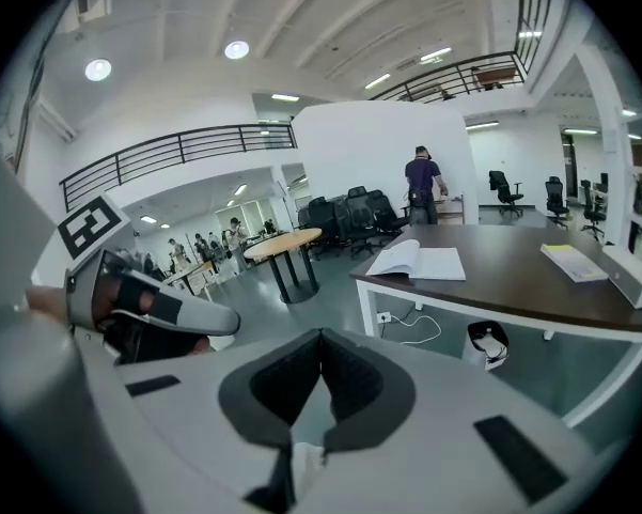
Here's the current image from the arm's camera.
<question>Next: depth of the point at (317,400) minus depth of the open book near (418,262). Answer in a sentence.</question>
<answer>The depth gap between the open book near (418,262) and the farther point at (317,400) is 0.26 m.</answer>
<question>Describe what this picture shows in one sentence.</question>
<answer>A wide-angle view from a gripper shows a large, white-walled indoor workspace with tables, black office chairs, an upper level with railings and several people in the background.</answer>
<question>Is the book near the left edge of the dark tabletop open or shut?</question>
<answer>It is lying open.</answer>
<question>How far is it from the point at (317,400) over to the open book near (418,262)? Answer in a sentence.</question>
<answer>The vector from the point at (317,400) to the open book near (418,262) has a length of 1.03 m.</answer>
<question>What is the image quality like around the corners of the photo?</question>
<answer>Dark and distorted, as with a fisheye lens.</answer>
